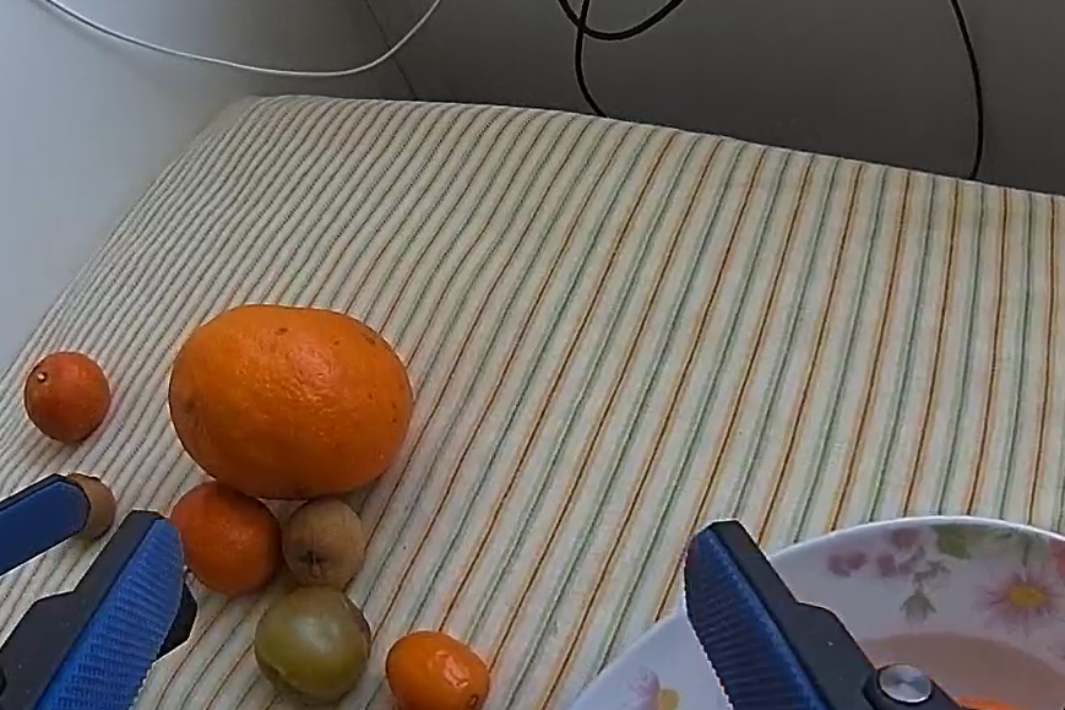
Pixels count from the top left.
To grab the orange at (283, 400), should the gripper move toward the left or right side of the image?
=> Left.
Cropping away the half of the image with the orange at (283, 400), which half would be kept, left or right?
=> Right.
